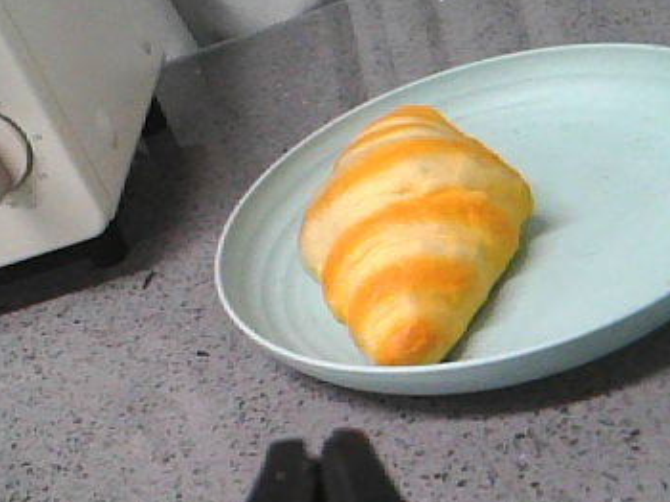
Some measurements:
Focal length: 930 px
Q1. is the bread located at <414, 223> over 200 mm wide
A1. no

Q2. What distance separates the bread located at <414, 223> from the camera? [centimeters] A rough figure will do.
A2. 30 cm

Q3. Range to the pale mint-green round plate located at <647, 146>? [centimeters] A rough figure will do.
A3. 35 cm

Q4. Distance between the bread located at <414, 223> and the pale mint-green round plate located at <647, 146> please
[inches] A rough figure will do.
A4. 4 in

